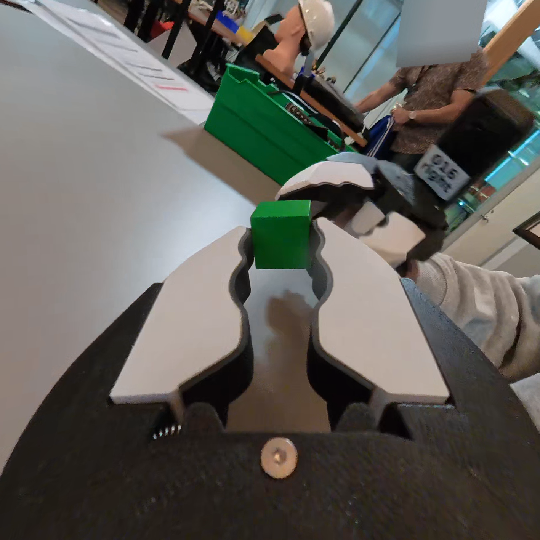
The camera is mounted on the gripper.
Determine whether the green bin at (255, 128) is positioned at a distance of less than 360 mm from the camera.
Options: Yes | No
No
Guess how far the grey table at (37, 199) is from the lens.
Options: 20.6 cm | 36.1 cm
20.6 cm
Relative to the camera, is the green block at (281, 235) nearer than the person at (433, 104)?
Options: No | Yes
Yes
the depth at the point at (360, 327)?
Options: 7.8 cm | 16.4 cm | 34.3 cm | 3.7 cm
7.8 cm
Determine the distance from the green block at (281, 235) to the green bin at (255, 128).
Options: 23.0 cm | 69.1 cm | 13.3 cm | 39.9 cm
39.9 cm
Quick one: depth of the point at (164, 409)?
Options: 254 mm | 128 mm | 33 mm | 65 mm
65 mm
